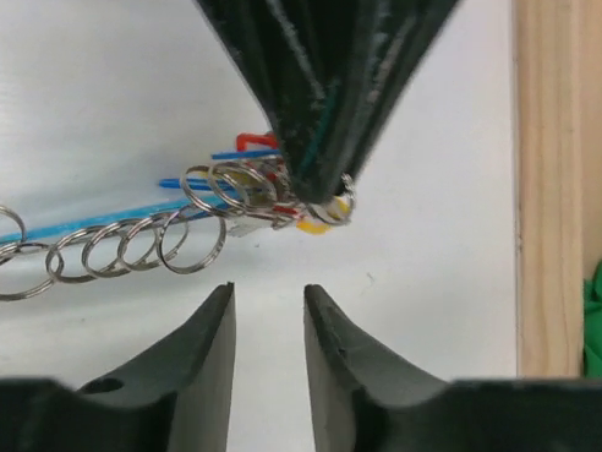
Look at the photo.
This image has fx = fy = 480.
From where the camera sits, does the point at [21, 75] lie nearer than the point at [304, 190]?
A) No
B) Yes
A)
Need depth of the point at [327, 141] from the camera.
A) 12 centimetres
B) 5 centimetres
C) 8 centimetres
A)
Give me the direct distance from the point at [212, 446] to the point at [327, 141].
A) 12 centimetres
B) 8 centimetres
B)
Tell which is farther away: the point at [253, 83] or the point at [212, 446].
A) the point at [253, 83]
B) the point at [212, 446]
A)
